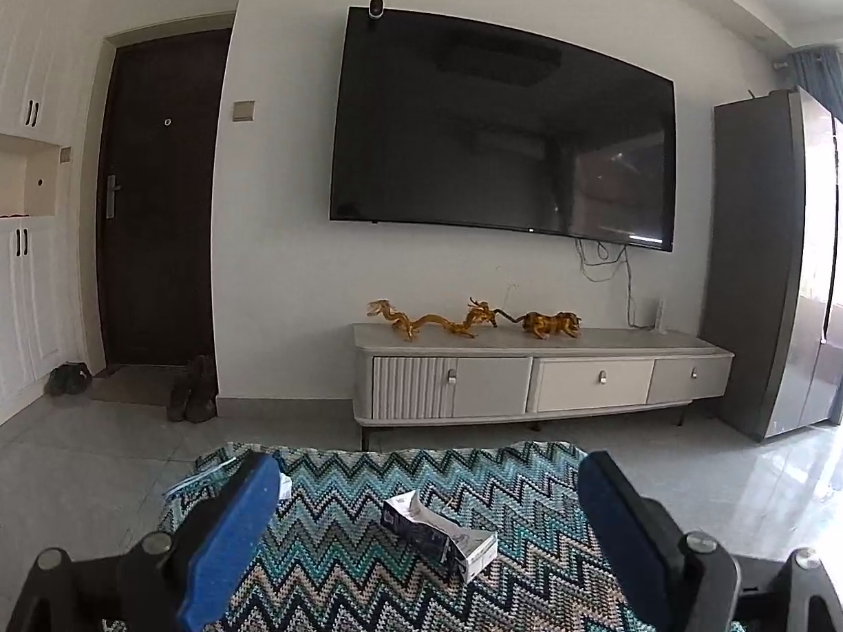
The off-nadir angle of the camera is 77 deg.
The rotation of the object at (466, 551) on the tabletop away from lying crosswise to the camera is 42 deg.
